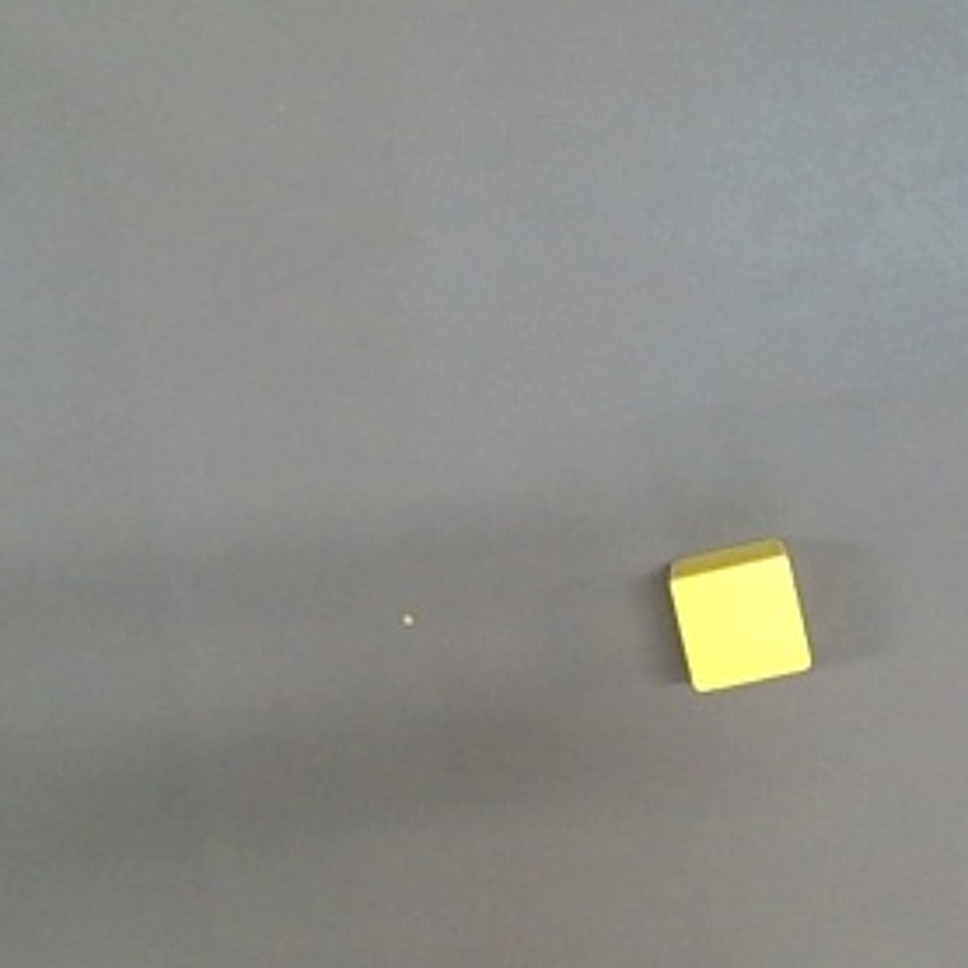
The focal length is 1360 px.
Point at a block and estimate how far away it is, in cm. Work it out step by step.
Location: (735, 616)
Opposite edges: (724, 551), (754, 684)
Size in pixels = sqrt((754 - 724)^2 + (684 - 551)^2) = 136 px
True size: about 5.6 cm
Depth = focal length * true size / size in pixels = 1360 * 5.6 / 136 = 56.0 cm
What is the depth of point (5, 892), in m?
0.634
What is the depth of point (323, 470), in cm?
59.9
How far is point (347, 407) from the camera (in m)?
0.595
